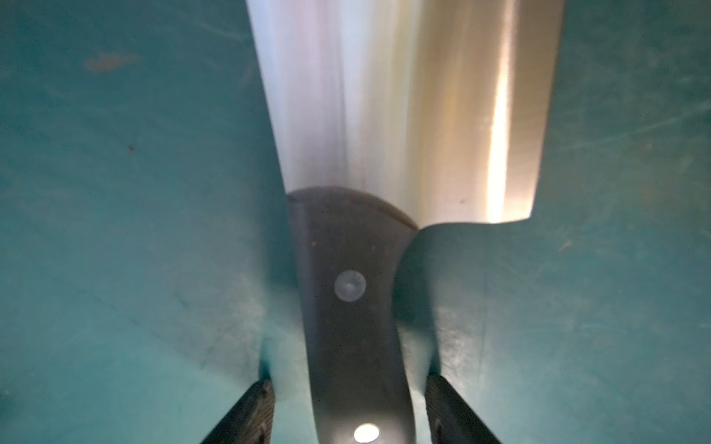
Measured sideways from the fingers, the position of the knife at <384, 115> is 0.8 cm to the right.
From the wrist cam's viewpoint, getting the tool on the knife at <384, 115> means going up.
